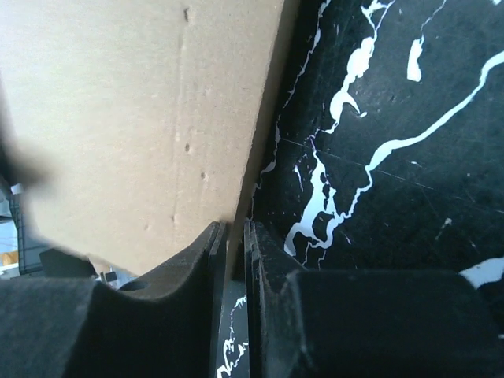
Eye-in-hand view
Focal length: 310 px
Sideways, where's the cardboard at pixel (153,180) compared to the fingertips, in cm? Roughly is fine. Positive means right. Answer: -5
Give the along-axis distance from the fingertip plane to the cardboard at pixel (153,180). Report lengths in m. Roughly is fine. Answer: 0.04
